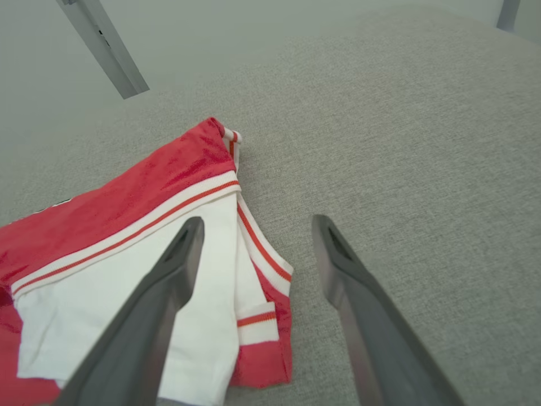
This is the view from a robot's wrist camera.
* **closer to camera (the white sleeve near <89, 307> vs the spot at <61, 106>):** white sleeve near <89, 307>
* **range to the spot at <231, 62> (cm):** 38.2
* **the spot at <306, 57> depth (from camera) (cm):** 32.9
* **distance camera to the spot at <524, 118> (cm):** 20.8
* **camera range to the spot at <339, 24> (cm):** 38.1
